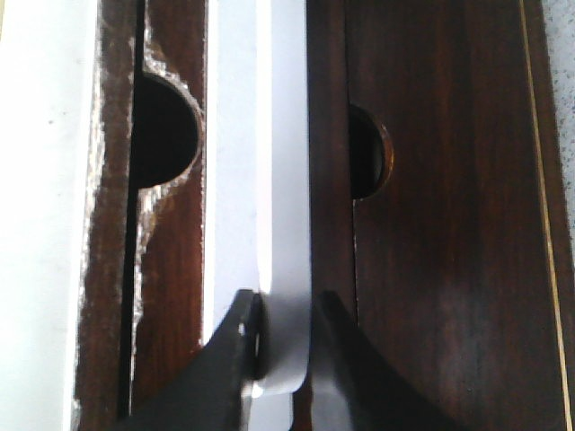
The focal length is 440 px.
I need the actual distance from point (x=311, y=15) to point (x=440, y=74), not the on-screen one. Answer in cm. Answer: My estimate is 6.8 cm.
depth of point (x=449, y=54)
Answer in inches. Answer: It's roughly 8.0 in from the lens.
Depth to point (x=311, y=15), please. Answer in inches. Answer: Approximately 6.8 in.
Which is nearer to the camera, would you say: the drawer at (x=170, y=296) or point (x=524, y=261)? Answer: The drawer at (x=170, y=296) is closer to the camera.
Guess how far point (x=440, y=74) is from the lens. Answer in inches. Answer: That's 7.9 in.
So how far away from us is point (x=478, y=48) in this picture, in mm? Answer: It's about 212 mm away.
